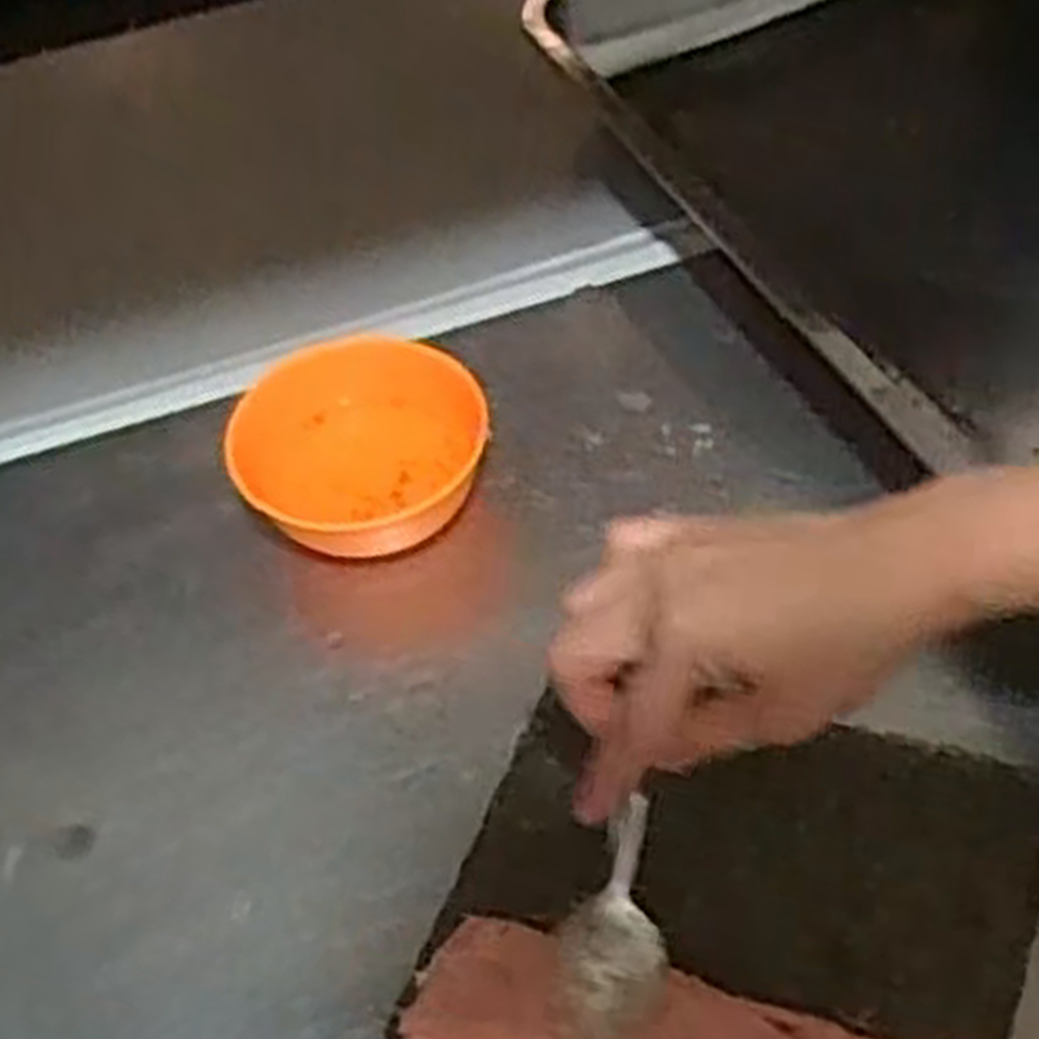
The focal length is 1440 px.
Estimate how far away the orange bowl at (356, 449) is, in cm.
61.3
